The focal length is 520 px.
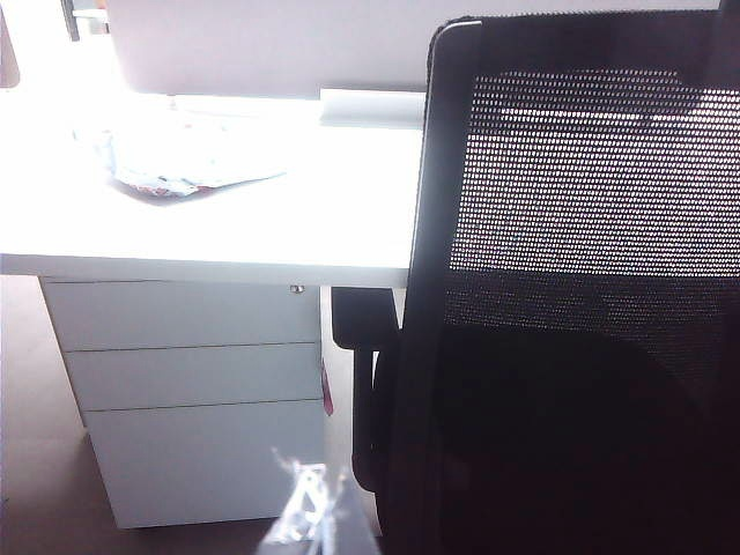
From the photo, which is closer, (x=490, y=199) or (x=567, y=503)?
(x=490, y=199)

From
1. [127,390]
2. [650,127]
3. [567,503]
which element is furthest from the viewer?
[127,390]

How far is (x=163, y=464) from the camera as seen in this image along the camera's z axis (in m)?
1.11

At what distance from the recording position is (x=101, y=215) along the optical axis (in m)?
0.66

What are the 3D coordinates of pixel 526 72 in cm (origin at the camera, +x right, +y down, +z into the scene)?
(10.4, -14.6, 37.3)

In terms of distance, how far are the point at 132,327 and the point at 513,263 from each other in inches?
28.92

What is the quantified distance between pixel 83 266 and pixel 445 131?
0.43 metres

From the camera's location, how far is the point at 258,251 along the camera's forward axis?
58.4 centimetres

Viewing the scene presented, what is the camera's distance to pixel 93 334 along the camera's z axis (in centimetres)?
94.7

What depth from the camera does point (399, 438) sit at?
57.8 cm

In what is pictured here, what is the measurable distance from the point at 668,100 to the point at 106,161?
2.256 feet

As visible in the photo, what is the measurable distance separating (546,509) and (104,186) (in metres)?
0.73

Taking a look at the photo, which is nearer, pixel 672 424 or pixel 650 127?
pixel 650 127

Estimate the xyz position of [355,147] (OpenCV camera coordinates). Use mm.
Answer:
(-45, -244, 974)

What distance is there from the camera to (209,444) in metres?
1.09

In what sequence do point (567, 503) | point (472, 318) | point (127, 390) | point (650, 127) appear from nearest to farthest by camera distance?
point (650, 127), point (472, 318), point (567, 503), point (127, 390)

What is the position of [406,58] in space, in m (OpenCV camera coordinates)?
(0.060, -0.497, 1.188)

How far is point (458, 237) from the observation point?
0.47 metres

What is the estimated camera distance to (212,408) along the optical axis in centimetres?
104.0

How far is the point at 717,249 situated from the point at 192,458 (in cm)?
101.8

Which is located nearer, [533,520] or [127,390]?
[533,520]

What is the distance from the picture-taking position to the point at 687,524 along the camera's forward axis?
25.98 inches

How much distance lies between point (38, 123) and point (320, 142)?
0.59 metres
